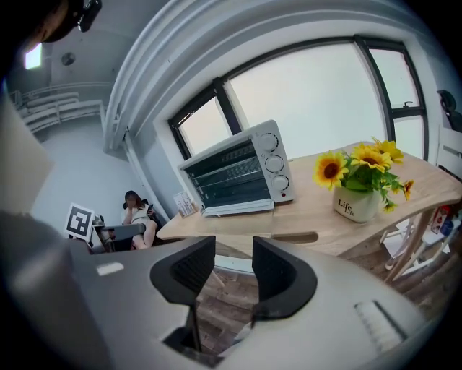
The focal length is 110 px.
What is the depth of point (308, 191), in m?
0.35
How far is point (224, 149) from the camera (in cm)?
34.6
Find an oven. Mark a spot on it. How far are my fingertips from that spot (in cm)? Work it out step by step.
Where the fingertips would meet: pixel (226, 233), depth: about 10.7 cm
Oven: pixel (235, 173), depth: about 38.5 cm
Forward = object depth - fingertip depth = 38.5 - 10.7 = 27.8 cm
Right of the fingertips: about 1.7 cm
Down from the fingertips: about -8.3 cm
Total distance = sqrt(forward^2 + right^2 + down^2) = sqrt(27.8^2 + 1.7^2 + (-8.3)^2) = 29.1 cm
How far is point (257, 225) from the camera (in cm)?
32.1
